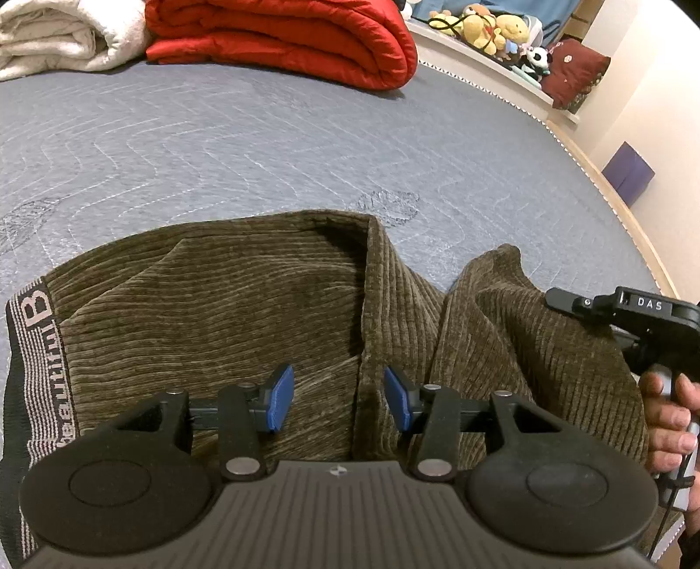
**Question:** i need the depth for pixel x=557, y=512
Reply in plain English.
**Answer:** From the viewpoint of this photo, pixel x=557, y=512 is 3.9 centimeters away.

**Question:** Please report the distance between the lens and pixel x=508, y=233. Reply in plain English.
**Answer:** The distance from the camera to pixel x=508, y=233 is 43.6 centimeters.

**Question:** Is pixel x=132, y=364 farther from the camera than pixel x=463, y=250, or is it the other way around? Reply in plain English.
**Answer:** Comparing pixel x=463, y=250 and pixel x=132, y=364, the more distant object is pixel x=463, y=250.

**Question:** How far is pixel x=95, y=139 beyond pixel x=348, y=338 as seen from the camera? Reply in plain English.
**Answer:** Pixel x=95, y=139 is more remote from the camera than pixel x=348, y=338 by 6.4 centimeters.

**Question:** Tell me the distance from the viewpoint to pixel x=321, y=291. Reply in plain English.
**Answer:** Along the camera's viewing axis, pixel x=321, y=291 is 26.1 centimeters out.

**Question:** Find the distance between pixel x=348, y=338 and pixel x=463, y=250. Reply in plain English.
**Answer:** Measured in 3D, the distance from pixel x=348, y=338 to pixel x=463, y=250 is 21.0 centimeters.

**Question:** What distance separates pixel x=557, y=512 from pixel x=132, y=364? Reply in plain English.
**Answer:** A string stretched from pixel x=557, y=512 to pixel x=132, y=364 would measure 21.7 centimeters.

